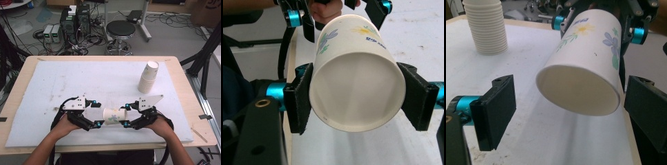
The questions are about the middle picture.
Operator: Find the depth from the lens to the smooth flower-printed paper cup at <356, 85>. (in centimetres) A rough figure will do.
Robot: About 8 cm
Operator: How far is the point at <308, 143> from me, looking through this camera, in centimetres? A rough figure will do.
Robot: About 18 cm
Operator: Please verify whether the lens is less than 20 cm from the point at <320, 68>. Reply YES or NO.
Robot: YES
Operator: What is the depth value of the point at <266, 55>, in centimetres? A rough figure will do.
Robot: About 134 cm
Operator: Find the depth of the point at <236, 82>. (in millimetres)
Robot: About 337 mm
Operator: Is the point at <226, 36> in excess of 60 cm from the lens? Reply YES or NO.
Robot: YES
